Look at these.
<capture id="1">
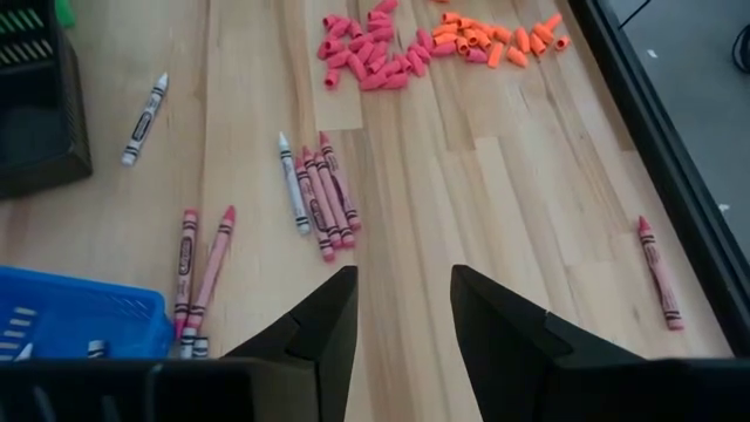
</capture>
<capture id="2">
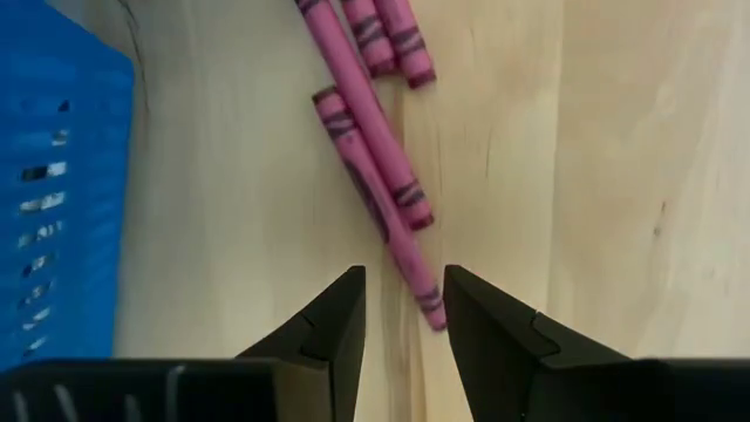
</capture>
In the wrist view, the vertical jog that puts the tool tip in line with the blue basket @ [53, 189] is 0.032 m up.
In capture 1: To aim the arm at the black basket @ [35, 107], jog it 0.291 m to the left and 0.029 m up.
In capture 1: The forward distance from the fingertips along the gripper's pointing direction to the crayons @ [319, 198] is 0.188 m.
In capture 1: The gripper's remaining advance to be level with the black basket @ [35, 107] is 0.230 m.
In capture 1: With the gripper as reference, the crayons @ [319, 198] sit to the left.
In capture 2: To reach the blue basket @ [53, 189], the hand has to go left.
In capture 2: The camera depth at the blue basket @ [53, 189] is 0.083 m.
